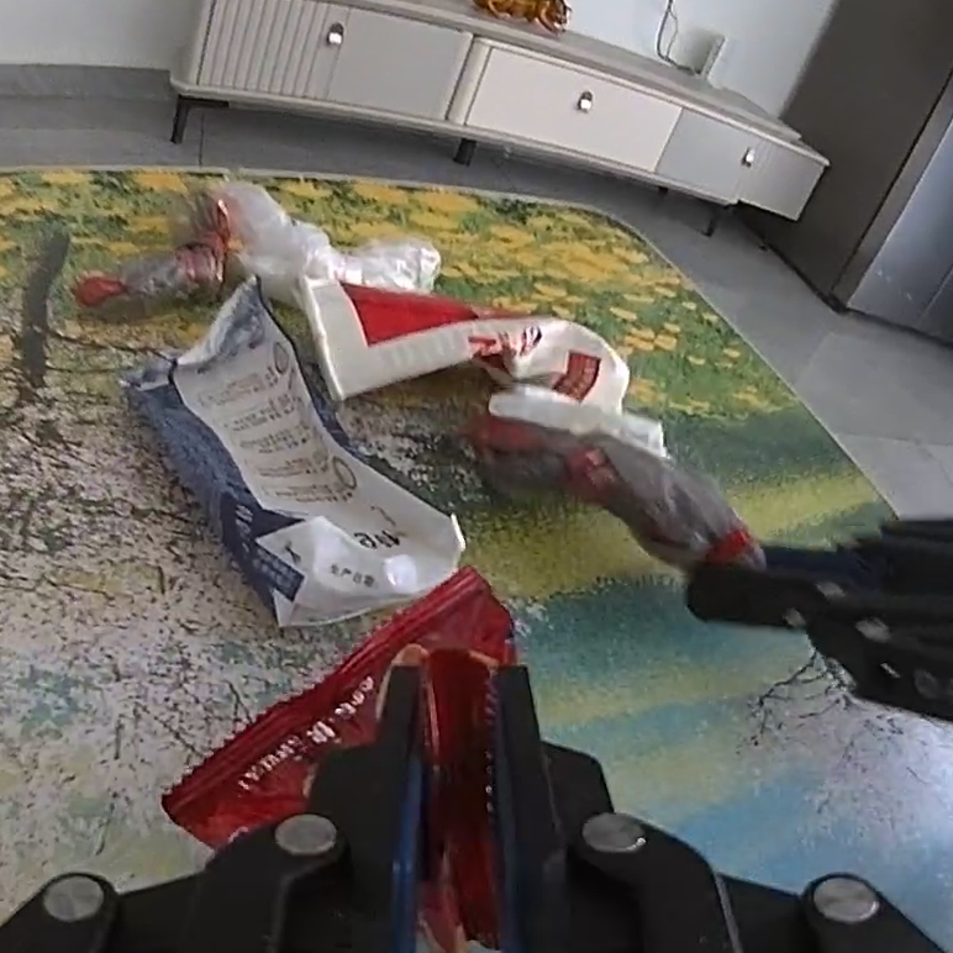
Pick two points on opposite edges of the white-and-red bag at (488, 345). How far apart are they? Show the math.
True size ≈ 11.6 cm
Edges: (315, 339), (615, 351)
Size in pixels = sqrt((615 - 315)^2 + (351 - 339)^2) = 300 px
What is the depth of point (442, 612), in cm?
15.3
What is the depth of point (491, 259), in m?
0.411
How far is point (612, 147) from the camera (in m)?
1.801
